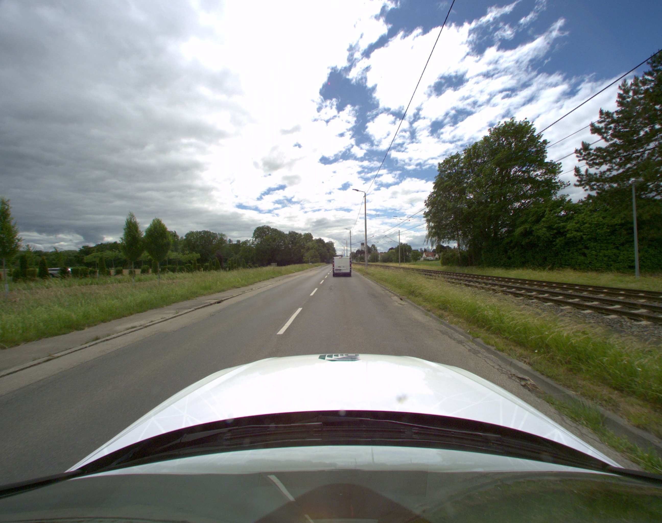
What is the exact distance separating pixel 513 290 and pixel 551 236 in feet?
48.6

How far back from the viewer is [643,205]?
55.9ft

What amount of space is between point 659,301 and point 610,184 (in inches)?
891

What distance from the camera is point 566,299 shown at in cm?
936

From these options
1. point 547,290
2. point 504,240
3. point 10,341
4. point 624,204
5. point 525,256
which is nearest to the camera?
point 10,341

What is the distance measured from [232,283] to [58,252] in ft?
91.4

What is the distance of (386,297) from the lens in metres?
10.2

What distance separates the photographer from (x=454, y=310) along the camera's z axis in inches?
245

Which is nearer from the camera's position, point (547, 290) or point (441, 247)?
point (547, 290)

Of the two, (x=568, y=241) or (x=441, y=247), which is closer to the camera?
(x=568, y=241)

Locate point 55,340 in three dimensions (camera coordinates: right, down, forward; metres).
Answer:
(-5.94, 1.69, 5.25)

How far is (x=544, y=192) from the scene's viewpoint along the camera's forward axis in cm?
2682

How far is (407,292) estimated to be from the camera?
10.5 metres

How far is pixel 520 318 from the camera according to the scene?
3.94 metres

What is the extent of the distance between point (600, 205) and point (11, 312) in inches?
1357

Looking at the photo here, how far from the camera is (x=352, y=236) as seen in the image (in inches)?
2314

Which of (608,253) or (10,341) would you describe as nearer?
(10,341)

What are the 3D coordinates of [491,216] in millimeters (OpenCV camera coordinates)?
(18698, -5158, 29719)

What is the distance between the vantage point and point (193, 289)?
11404 mm

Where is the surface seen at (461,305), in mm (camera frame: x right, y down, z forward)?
(2951, 1058, 5788)

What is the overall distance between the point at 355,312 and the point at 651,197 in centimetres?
2394

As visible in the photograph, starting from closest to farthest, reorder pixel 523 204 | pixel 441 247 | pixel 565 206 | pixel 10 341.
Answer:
pixel 10 341, pixel 565 206, pixel 523 204, pixel 441 247

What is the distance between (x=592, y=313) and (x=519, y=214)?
25228 mm
